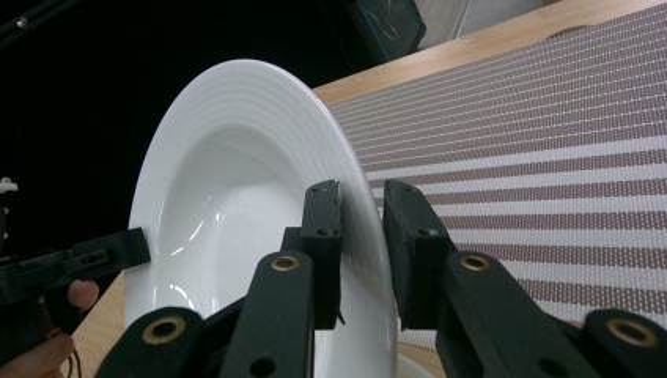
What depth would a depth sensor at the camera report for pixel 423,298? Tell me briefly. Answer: The scene depth at pixel 423,298 is 7.6 centimetres.
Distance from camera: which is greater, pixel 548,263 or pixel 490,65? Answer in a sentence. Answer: Between pixel 548,263 and pixel 490,65, the greater distance from the camera belongs to pixel 490,65.
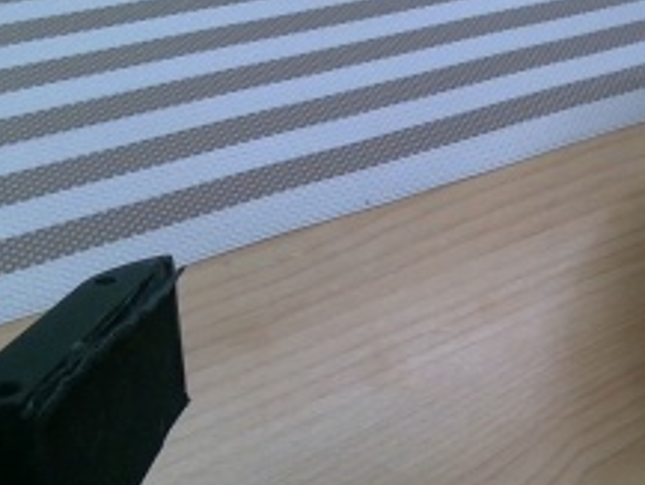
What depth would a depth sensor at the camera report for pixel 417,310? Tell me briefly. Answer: The scene depth at pixel 417,310 is 17.3 centimetres.
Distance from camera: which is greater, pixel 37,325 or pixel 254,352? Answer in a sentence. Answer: Between pixel 37,325 and pixel 254,352, the greater distance from the camera belongs to pixel 254,352.
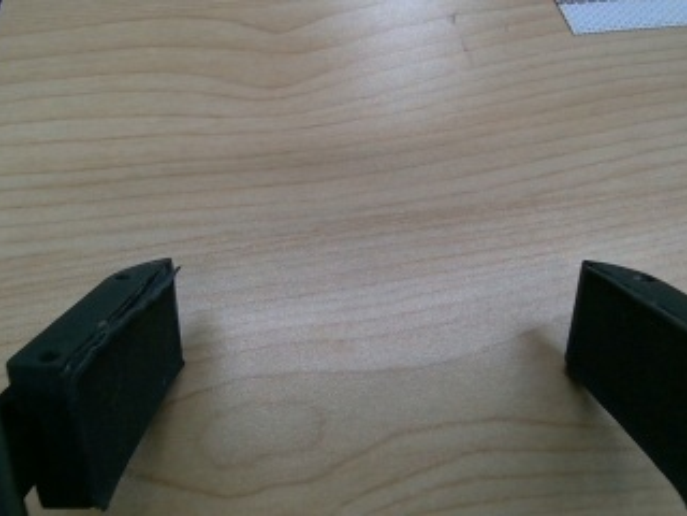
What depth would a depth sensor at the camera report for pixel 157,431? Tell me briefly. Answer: The scene depth at pixel 157,431 is 9.5 centimetres.
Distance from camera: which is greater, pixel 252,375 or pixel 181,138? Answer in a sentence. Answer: Between pixel 252,375 and pixel 181,138, the greater distance from the camera belongs to pixel 181,138.
